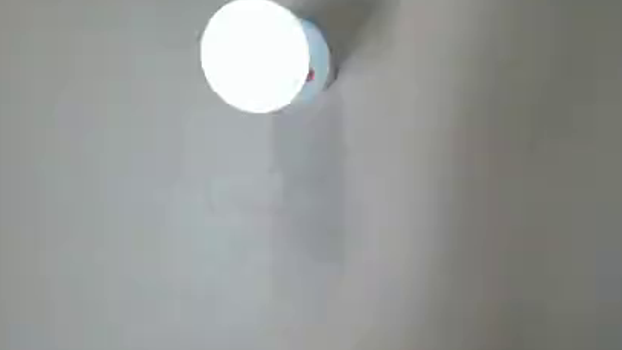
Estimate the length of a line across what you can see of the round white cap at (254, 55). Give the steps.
Real size ≈ 5.9 cm
Endpoints: (200, 55), (309, 55)
Size in the image = 309 - 200 = 109 px
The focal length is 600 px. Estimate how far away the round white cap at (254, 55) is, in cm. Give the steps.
Distance = focal length × real size / size in the image = 600 × 5.9 / 109 = 32.5 cm
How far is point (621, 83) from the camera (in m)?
0.489
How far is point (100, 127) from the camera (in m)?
0.506
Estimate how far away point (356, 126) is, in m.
0.503
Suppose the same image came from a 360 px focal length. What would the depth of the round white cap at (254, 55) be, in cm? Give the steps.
Distance = focal length × real size / size in the image = 360 × 5.9 / 109 = 19.5 cm
